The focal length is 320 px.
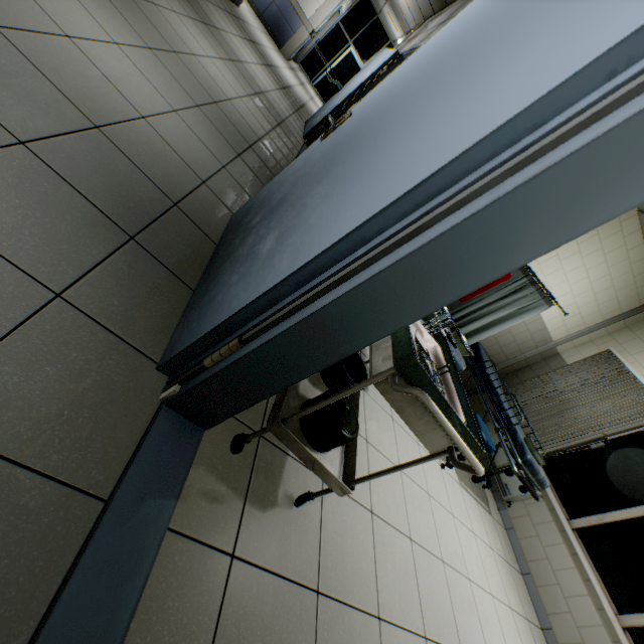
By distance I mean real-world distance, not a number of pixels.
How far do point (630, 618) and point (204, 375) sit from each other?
5180mm

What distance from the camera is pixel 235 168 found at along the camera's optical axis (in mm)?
2898

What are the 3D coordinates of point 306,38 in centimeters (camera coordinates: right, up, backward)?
(-47, 863, -980)

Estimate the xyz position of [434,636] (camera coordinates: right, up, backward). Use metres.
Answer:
(0.67, -1.89, -1.93)

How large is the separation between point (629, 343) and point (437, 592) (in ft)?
16.6

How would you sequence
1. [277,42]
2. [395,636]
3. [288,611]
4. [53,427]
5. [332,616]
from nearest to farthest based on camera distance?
[53,427], [288,611], [332,616], [395,636], [277,42]

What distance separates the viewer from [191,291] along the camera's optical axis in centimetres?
167

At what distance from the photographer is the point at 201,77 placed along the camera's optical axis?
330 centimetres

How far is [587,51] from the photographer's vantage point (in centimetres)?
67

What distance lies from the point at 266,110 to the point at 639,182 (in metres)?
5.33

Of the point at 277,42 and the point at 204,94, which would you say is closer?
the point at 204,94

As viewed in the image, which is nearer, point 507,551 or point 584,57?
point 584,57

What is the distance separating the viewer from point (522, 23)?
1002 mm

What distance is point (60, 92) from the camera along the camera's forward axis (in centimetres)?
160

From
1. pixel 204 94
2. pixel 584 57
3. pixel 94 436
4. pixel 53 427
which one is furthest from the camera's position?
pixel 204 94

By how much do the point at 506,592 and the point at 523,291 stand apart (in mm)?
3339

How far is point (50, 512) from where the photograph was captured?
0.84m

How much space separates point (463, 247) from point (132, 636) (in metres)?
1.33

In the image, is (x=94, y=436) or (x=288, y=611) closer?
(x=94, y=436)

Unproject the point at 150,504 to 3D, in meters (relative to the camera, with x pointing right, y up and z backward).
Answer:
(-0.54, -0.58, -1.01)

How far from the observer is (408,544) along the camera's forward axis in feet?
7.18

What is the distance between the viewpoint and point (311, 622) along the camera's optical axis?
4.29 ft

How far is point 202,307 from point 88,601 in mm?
941
